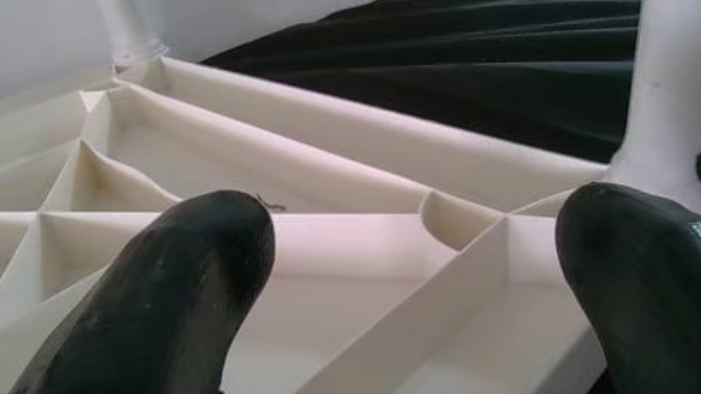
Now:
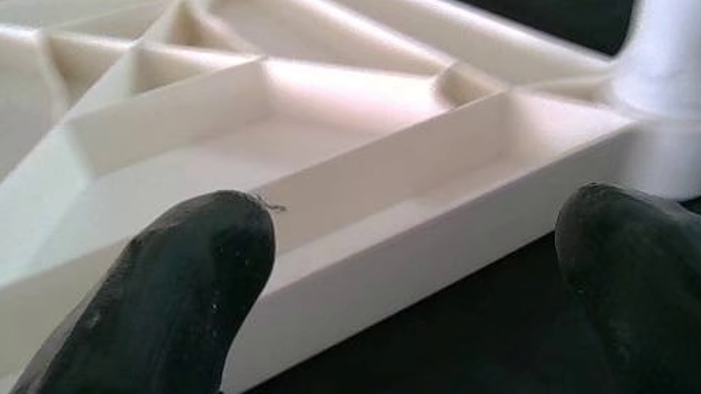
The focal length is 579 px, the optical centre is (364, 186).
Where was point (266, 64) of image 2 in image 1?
hidden
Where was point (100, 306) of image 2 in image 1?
on the gripper
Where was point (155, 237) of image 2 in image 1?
on the gripper
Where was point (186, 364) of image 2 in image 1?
on the gripper
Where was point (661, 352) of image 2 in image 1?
on the gripper
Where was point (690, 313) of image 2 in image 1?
on the gripper
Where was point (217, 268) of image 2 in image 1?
on the gripper
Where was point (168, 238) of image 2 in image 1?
on the gripper
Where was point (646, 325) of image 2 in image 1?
on the gripper
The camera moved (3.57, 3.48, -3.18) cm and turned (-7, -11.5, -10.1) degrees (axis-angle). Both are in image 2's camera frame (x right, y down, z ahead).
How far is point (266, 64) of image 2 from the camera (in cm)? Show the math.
Same point in image 1: hidden, so can't triangulate
Depth ≈ 25.1 cm
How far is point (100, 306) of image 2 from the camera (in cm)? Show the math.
Same point in image 1: it moves with the camera, so can't triangulate
Depth ≈ 6.3 cm
